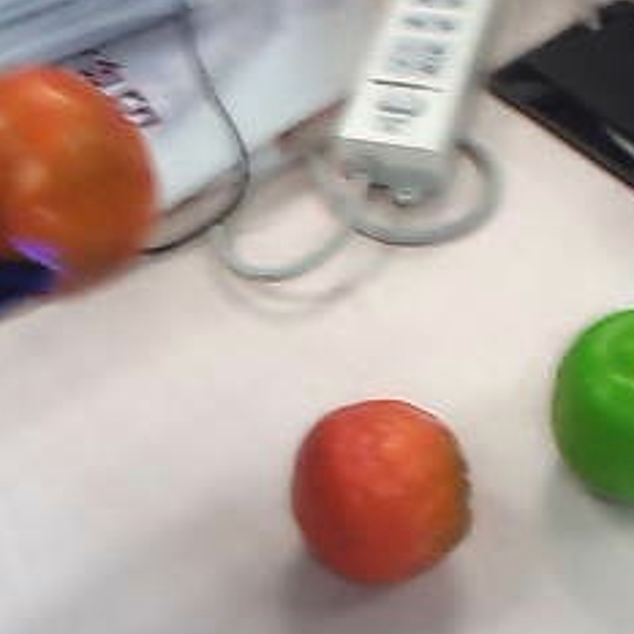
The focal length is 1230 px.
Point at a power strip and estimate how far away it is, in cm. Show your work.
Position in the image: (401, 126)
Opposite edges: (372, 50), (479, 80)
Apparent size = √((479 - 372)² + (80 - 50)²) = 111 px
Actual size ≈ 6.1 cm
Depth = focal length · actual size / apparent size = 1230 · 6.1 / 111 = 67.6 cm
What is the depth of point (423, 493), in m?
0.479
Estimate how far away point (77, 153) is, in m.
0.394
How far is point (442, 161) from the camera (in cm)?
63.4
